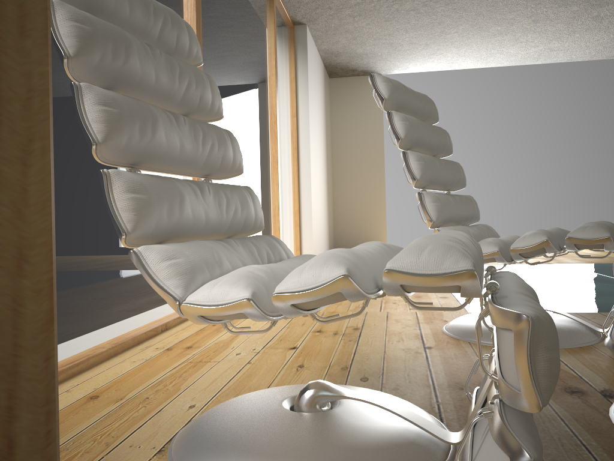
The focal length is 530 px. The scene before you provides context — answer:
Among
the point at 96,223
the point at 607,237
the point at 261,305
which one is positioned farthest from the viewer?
the point at 96,223

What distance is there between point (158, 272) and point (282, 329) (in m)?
1.31

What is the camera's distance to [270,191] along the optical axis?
4.24 meters

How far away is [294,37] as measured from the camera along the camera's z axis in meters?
5.45

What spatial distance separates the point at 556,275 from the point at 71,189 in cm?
327

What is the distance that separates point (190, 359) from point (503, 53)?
6.21 meters

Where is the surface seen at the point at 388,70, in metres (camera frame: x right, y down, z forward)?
(1.11, -1.96, 7.23)

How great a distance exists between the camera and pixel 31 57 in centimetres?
37

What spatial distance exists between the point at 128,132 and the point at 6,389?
2.09 feet

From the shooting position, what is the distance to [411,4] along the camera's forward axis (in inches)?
198

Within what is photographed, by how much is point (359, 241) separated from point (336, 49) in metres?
2.63

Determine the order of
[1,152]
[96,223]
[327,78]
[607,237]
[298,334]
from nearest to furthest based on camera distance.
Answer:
[1,152] < [607,237] < [96,223] < [298,334] < [327,78]

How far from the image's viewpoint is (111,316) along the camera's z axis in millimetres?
1780

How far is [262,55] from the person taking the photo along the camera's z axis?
409 centimetres

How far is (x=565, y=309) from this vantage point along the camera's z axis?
237 centimetres

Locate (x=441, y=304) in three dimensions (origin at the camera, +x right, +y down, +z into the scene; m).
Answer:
(0.66, 0.44, 2.62)

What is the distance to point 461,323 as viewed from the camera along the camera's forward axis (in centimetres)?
194

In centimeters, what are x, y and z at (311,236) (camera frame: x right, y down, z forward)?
(5, 23, 543)

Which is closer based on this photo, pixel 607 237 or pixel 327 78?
pixel 607 237

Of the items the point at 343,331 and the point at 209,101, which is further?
the point at 343,331

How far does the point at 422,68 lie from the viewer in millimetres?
7190

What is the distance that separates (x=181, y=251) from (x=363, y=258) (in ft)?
1.00

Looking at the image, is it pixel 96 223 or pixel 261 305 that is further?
pixel 96 223
